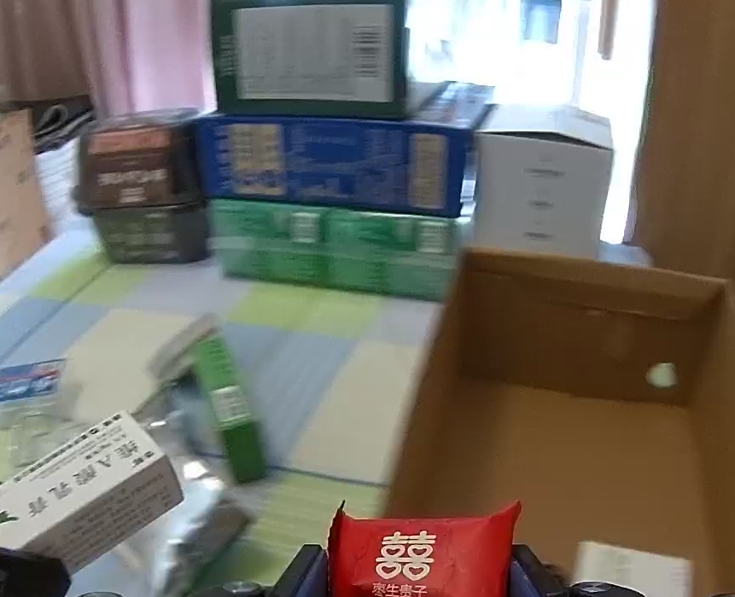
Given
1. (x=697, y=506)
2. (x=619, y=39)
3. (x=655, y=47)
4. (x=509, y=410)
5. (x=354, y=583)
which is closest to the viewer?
(x=354, y=583)

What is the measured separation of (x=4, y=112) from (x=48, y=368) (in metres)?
1.275

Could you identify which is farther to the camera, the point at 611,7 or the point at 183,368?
the point at 611,7

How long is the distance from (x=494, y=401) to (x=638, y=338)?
13.9 cm

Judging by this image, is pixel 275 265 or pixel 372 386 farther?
pixel 275 265

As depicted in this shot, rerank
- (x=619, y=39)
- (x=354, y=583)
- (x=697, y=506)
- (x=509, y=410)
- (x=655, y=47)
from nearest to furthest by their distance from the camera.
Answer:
(x=354, y=583), (x=697, y=506), (x=509, y=410), (x=655, y=47), (x=619, y=39)

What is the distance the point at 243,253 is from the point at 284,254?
53mm

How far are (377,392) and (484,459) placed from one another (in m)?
0.124

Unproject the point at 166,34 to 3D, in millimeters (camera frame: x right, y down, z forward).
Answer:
(-580, -779, 1676)

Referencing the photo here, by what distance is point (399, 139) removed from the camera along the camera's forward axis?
0.619 meters

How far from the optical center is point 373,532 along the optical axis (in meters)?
0.124

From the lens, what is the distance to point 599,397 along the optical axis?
1.795 ft

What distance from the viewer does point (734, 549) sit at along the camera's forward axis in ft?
1.173

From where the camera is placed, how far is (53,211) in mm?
1626

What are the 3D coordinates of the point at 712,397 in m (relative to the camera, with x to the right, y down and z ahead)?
(0.281, 0.072, 0.463)

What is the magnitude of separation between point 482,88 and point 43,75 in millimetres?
1711

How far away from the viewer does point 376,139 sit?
0.626 meters

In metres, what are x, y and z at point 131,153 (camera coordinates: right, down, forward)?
(-0.280, -0.179, 0.713)

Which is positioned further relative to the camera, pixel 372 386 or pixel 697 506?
pixel 372 386

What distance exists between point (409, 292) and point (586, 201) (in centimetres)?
21.3

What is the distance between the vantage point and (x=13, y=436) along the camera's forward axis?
53.4cm

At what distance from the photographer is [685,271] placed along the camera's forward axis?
80.3 centimetres

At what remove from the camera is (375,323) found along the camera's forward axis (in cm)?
66.5
